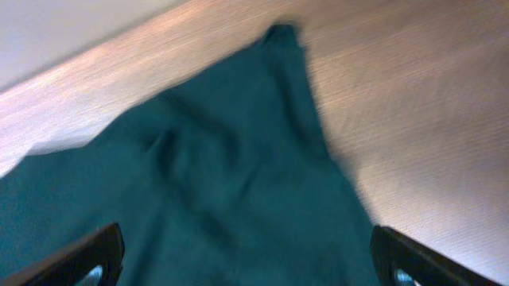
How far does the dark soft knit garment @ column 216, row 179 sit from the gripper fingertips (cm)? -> 18 centimetres
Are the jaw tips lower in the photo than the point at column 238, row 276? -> no
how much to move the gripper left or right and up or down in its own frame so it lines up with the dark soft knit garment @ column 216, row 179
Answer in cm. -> 4 centimetres left, 8 centimetres down
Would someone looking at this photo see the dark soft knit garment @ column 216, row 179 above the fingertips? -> yes
